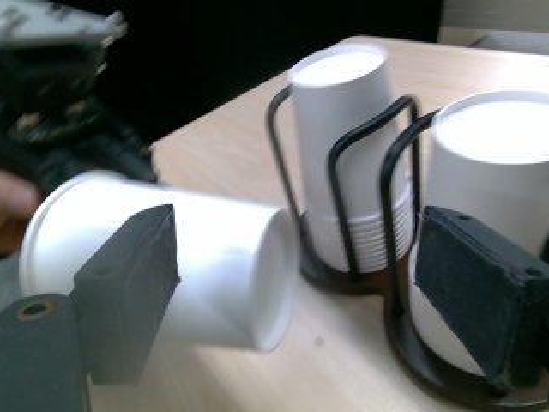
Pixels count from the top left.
Q: Estimate depth: the spot at (510, 35). I need it in inches.
A: 74.9
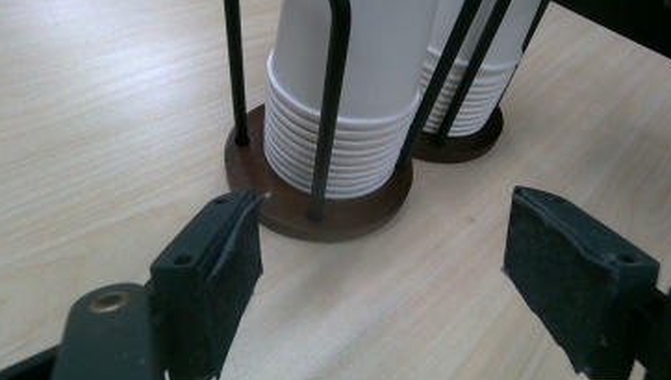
Q: Estimate depth: the spot at (112, 108). I need it in inches.
A: 9.7
